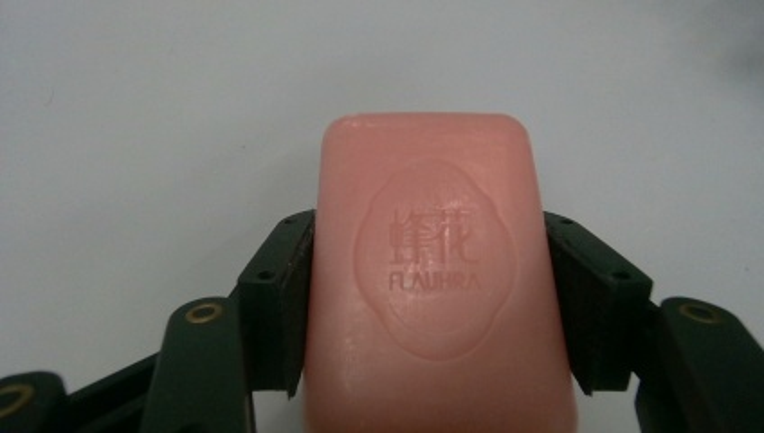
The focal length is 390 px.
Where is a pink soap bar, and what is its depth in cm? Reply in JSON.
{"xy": [436, 356], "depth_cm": 6.6}
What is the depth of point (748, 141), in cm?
14.1
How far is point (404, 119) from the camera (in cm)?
8.5
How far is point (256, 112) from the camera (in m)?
0.146
